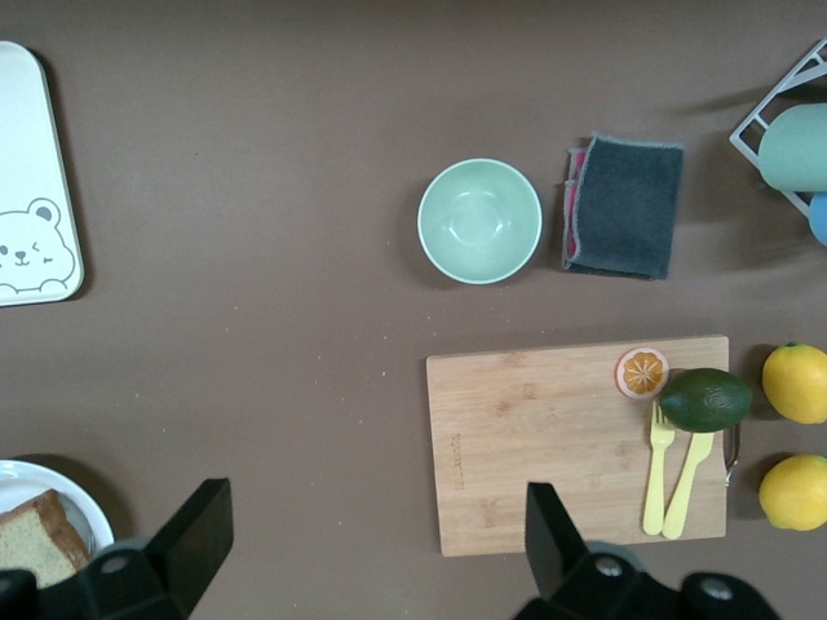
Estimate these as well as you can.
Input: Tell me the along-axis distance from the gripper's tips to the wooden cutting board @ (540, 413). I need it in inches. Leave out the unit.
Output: 14.9
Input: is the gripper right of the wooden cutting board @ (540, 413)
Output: No.
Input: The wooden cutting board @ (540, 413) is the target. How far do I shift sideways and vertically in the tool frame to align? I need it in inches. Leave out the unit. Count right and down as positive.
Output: 6.0, 3.8
